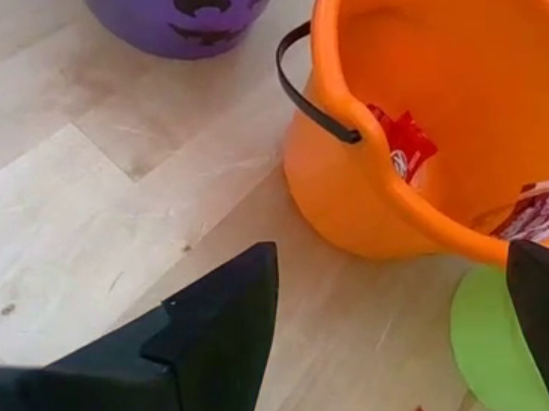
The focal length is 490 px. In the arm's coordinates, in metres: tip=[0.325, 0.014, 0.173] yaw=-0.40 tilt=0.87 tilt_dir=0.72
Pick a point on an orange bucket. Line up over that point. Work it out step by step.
Orange bucket: pixel (462, 107)
Where the gripper would land: (208, 340)
Gap right in the image ≈ 0.133 m
Gap up in the image ≈ 0.146 m
Image right, in the arm's axes = (cos(yaw), sin(yaw)) = (cos(-0.40), sin(-0.40)) = (0.921, -0.389)
Image up, in the arm's axes = (-sin(yaw), cos(yaw)) = (0.389, 0.921)
Move = gap right × image right + gap up × image up = 0.133 × (0.921, -0.389) + 0.146 × (0.389, 0.921) = (0.179, 0.083) m
Goal = tip + move = (0.325, 0.014) + (0.179, 0.083) = (0.504, 0.097) m
Distance to move = √(0.179² + 0.083²) = 0.197 m
Lined up before the move (within 0.02 m)? 0.197 ≥ 0.02, so no
